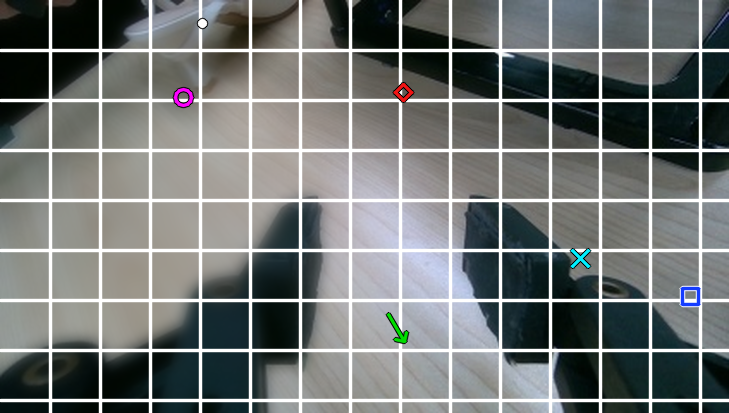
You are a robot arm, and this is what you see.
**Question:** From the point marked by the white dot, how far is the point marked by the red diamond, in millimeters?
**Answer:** approximately 178 mm

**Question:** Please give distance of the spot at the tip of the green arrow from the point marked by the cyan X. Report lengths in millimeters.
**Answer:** approximately 84 mm

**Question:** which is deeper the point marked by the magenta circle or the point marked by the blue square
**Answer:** the point marked by the magenta circle

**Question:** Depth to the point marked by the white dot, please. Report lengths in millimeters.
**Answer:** approximately 299 mm

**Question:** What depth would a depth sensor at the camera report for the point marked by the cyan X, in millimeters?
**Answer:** approximately 160 mm

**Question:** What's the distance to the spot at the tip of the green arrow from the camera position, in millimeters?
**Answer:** approximately 164 mm

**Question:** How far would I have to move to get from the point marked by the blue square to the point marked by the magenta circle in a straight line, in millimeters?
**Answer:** approximately 377 mm

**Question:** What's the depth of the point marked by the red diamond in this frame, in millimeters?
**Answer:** approximately 254 mm

